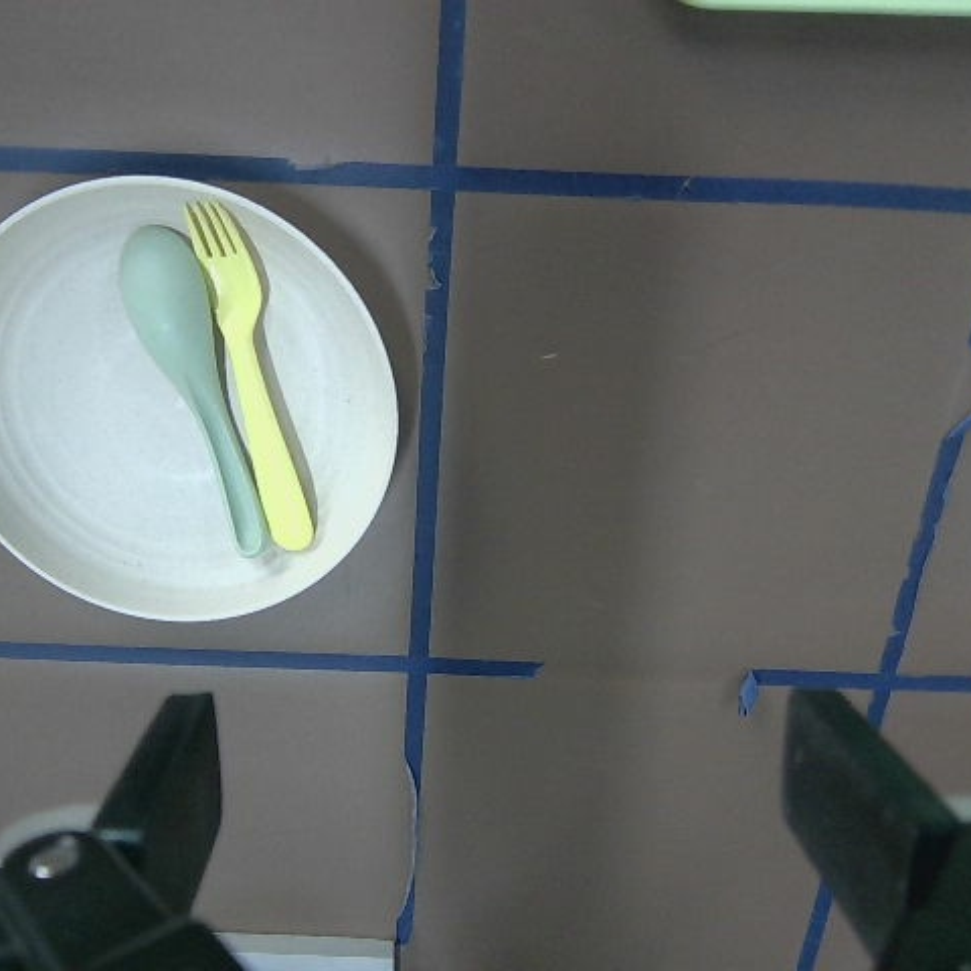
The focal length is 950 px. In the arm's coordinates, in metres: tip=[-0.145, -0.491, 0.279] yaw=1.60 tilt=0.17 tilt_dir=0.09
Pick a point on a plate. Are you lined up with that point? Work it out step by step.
Plate: pixel (53, 425)
Where the gripper would land: (462, 341)
Offset right in the image ~ -0.186 m
Offset up in the image ~ -0.034 m
Image right, in the arm's axes = (cos(yaw), sin(yaw)) = (cos(1.60), sin(1.60)) = (-0.029, 1.000)
Image up, in the arm's axes = (-sin(yaw), cos(yaw)) = (-1.000, -0.029)
Move = offset right * image right + offset up * image up = -0.186 * (-0.029, 1.000) + (-0.034) * (-1.000, -0.029) = (0.039, -0.185) m
New position = tip + move = (-0.145, -0.491) + (0.039, -0.185) = (-0.106, -0.676) m
Length of the move = sqrt(0.039**2 + (-0.185)**2) = 0.189 m
Lined up (within 0.02 m)? 0.189 >= 0.02, so no
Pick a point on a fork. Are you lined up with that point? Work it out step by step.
Fork: pixel (255, 395)
Where the gripper would land: (462, 341)
Offset right in the image ~ -0.091 m
Offset up in the image ~ -0.018 m
Image right, in the arm's axes = (cos(yaw), sin(yaw)) = (cos(1.60), sin(1.60)) = (-0.029, 1.000)
Image up, in the arm's axes = (-sin(yaw), cos(yaw)) = (-1.000, -0.029)
Move = offset right * image right + offset up * image up = -0.091 * (-0.029, 1.000) + (-0.018) * (-1.000, -0.029) = (0.021, -0.090) m
New position = tip + move = (-0.145, -0.491) + (0.021, -0.090) = (-0.124, -0.581) m
Length of the move = sqrt(0.021**2 + (-0.090)**2) = 0.092 m
Lined up (within 0.02 m)? 0.092 >= 0.02, so no
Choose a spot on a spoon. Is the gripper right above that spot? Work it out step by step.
Spoon: pixel (195, 355)
Where the gripper would land: (462, 341)
Offset right in the image ~ -0.114 m
Offset up in the image ~ 0.001 m
Image right, in the arm's axes = (cos(yaw), sin(yaw)) = (cos(1.60), sin(1.60)) = (-0.029, 1.000)
Image up, in the arm's axes = (-sin(yaw), cos(yaw)) = (-1.000, -0.029)
Move = offset right * image right + offset up * image up = -0.114 * (-0.029, 1.000) + 0.001 * (-1.000, -0.029) = (0.002, -0.114) m
New position = tip + move = (-0.145, -0.491) + (0.002, -0.114) = (-0.143, -0.605) m
Length of the move = sqrt(0.002**2 + (-0.114)**2) = 0.114 m
Lined up (within 0.02 m)? 0.114 >= 0.02, so no
